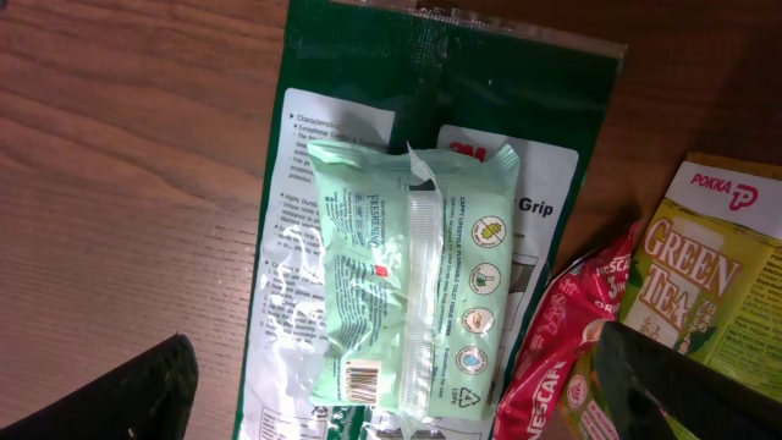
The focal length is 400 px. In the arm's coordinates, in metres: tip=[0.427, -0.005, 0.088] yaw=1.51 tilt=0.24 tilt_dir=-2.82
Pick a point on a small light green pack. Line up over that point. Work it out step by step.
Small light green pack: at (417, 207)
Spot straight below the gripper: (401, 278)
Error right in the image ≈ 0.005 m
Error up in the image ≈ 0.027 m
Image right, in the arm's axes = (cos(yaw), sin(yaw)) = (cos(1.51), sin(1.51)) = (0.061, 0.998)
Image up, in the arm's axes = (-sin(yaw), cos(yaw)) = (-0.998, 0.061)
Move = error right × image right + error up × image up = 0.005 × (0.061, 0.998) + 0.027 × (-0.998, 0.061) = (-0.027, 0.007) m
Target = tip + move = (0.427, -0.005) + (-0.027, 0.007) = (0.400, 0.002) m
Distance to move = √((-0.027)² + 0.007²) = 0.028 m
Already lined up (within 0.02 m)? 0.028 ≥ 0.02, so no
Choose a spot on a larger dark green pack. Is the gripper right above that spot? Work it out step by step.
Larger dark green pack: at (455, 80)
Spot straight below the gripper: (401, 278)
Error right in the image ≈ 0.019 m
Error up in the image ≈ 0.076 m
Image right, in the arm's axes = (cos(yaw), sin(yaw)) = (cos(1.51), sin(1.51)) = (0.061, 0.998)
Image up, in the arm's axes = (-sin(yaw), cos(yaw)) = (-0.998, 0.061)
Move = error right × image right + error up × image up = 0.019 × (0.061, 0.998) + 0.076 × (-0.998, 0.061) = (-0.075, 0.024) m
Target = tip + move = (0.427, -0.005) + (-0.075, 0.024) = (0.352, 0.019) m
Distance to move = √((-0.075)² + 0.024²) = 0.079 m
Lined up (within 0.02 m)? 0.079 ≥ 0.02, so no
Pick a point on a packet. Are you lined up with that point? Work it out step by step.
Packet: at (582, 297)
Spot straight below the gripper: (401, 278)
Error right in the image ≈ 0.077 m
Error up in the image ≈ -0.015 m
Image right, in the arm's axes = (cos(yaw), sin(yaw)) = (cos(1.51), sin(1.51)) = (0.061, 0.998)
Image up, in the arm's axes = (-sin(yaw), cos(yaw)) = (-0.998, 0.061)
Move = error right × image right + error up × image up = 0.077 × (0.061, 0.998) + (-0.015) × (-0.998, 0.061) = (0.020, 0.076) m
Target = tip + move = (0.427, -0.005) + (0.020, 0.076) = (0.447, 0.071) m
Distance to move = √(0.020² + 0.076²) = 0.079 m
Lined up (within 0.02 m)? 0.079 ≥ 0.02, so no
